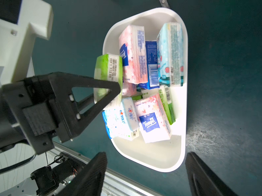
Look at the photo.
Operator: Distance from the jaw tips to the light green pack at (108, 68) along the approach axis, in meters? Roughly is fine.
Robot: about 0.11 m
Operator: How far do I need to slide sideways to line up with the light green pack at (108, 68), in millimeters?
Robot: left 58 mm
